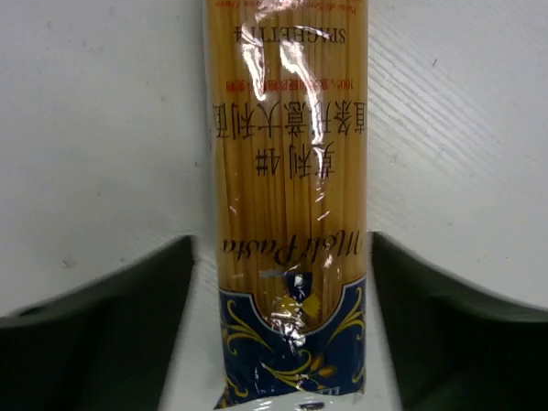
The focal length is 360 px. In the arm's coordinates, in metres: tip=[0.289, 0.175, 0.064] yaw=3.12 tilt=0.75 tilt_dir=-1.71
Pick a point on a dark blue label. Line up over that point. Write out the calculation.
Dark blue label: at (273, 356)
Spot straight below the gripper: (282, 239)
Offset right in the image ≈ -0.004 m
Offset up in the image ≈ -0.054 m
Image right, in the arm's axes = (cos(yaw), sin(yaw)) = (cos(3.12), sin(3.12)) = (-1.000, 0.022)
Image up, in the arm's axes = (-sin(yaw), cos(yaw)) = (-0.022, -1.000)
Move = offset right × image right + offset up × image up = -0.004 × (-1.000, 0.022) + (-0.054) × (-0.022, -1.000) = (0.005, 0.054) m
Goal = tip + move = (0.289, 0.175) + (0.005, 0.054) = (0.294, 0.229) m
Distance to move = √(0.005² + 0.054²) = 0.054 m
Lined up to begin with (within 0.02 m)? 0.054 ≥ 0.02, so no
